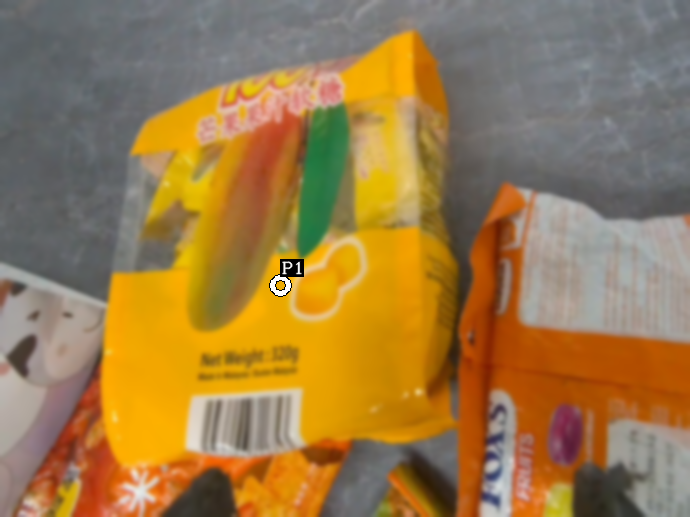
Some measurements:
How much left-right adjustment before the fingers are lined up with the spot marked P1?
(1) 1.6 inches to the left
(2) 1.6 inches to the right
1

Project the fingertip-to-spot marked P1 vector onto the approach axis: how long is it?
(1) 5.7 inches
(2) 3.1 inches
2

